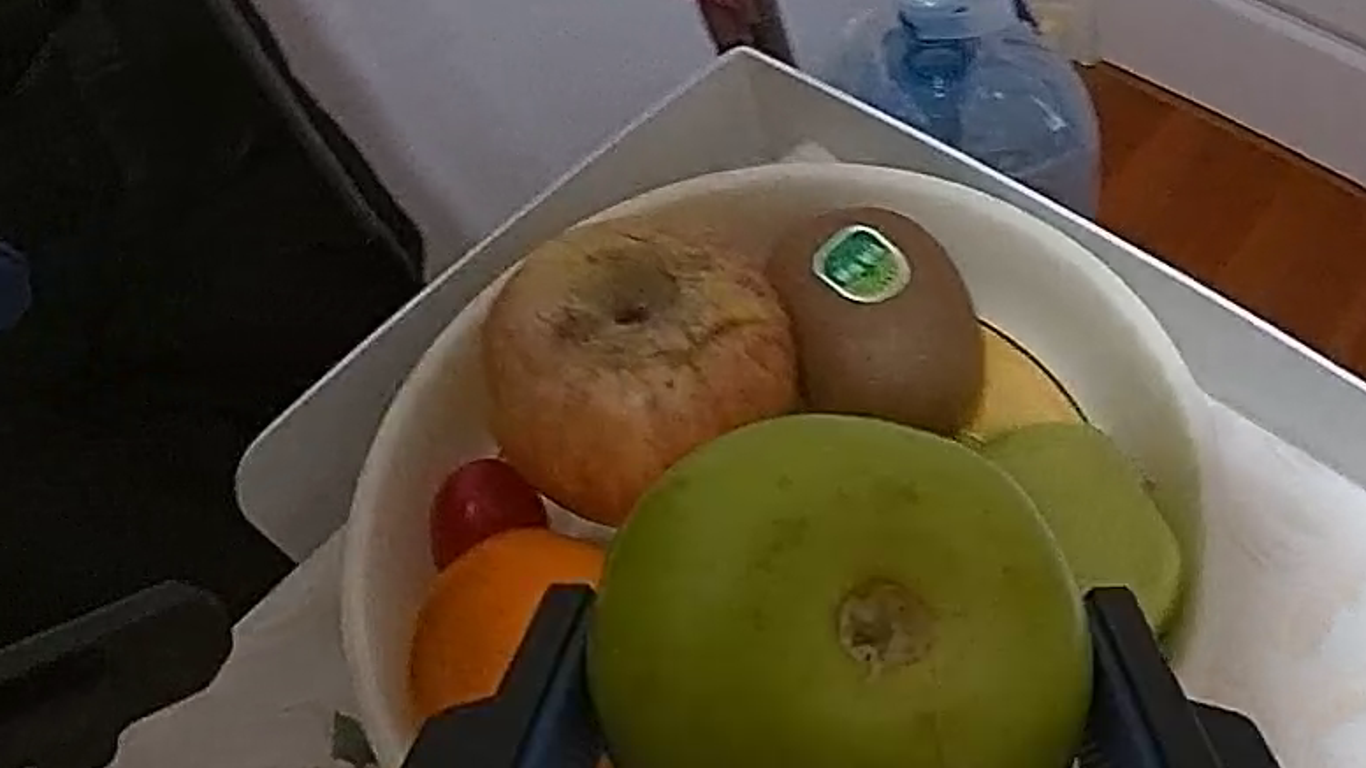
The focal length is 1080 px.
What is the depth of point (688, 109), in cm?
31.1
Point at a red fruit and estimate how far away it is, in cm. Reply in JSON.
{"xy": [480, 494], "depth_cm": 23.6}
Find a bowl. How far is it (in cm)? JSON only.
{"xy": [1038, 289], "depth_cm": 26.5}
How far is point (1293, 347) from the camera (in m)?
0.23
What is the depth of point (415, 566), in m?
0.24
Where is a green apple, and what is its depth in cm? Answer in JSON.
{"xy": [842, 652], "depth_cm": 8.9}
